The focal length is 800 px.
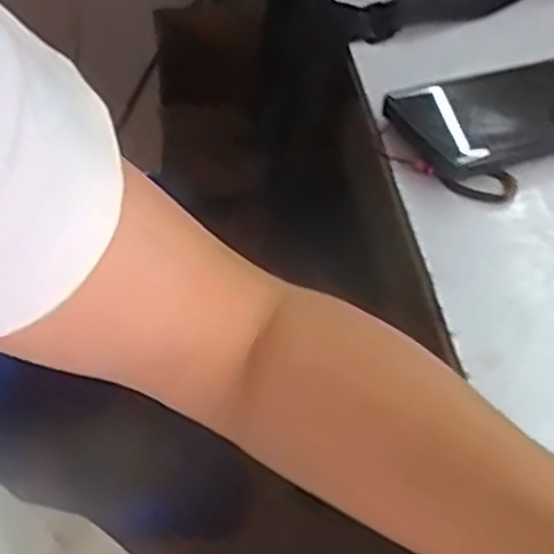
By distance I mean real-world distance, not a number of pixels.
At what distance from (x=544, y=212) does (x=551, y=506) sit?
24.8 cm

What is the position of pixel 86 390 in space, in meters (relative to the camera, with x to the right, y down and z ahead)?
(-0.216, 0.129, 0.909)

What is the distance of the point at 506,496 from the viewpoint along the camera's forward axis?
237mm

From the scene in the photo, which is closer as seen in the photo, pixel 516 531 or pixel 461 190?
pixel 516 531

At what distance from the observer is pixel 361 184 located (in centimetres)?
54.1

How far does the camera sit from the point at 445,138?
47.1 centimetres

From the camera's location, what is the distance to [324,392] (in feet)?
0.955

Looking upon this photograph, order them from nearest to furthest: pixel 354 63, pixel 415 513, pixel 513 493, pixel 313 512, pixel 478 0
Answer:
pixel 513 493
pixel 415 513
pixel 354 63
pixel 478 0
pixel 313 512

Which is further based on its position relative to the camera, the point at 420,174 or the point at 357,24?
the point at 357,24

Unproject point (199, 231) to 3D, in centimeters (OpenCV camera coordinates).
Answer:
(-3.0, -1.8, 31.3)

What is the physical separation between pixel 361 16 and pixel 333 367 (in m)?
0.356

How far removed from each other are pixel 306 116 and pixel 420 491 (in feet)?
1.574

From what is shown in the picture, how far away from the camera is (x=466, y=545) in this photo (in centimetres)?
25.4

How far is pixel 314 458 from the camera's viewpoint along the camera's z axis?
0.979 feet

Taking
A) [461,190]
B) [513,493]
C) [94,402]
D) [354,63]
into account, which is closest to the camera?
[513,493]

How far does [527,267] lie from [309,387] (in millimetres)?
185

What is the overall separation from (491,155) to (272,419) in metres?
0.240

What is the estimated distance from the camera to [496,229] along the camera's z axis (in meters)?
0.439

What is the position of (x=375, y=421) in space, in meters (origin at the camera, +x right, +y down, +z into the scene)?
(0.034, 0.050, 0.275)

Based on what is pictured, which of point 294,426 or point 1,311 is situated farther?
point 294,426

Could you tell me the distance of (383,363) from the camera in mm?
295

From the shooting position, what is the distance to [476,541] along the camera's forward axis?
0.250 meters

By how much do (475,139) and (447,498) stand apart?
0.274m
